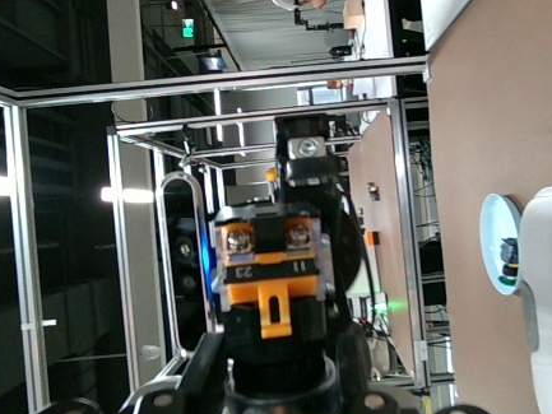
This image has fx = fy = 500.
Q: What's the range from the camera to the spot at (530, 148) (millimetres)?
A: 747mm
Q: What's the range from the camera to the spot at (449, 17) (millimetres)?
A: 1102mm
Q: What's the range from the camera to the spot at (14, 186) (millimetres)?
A: 1395mm
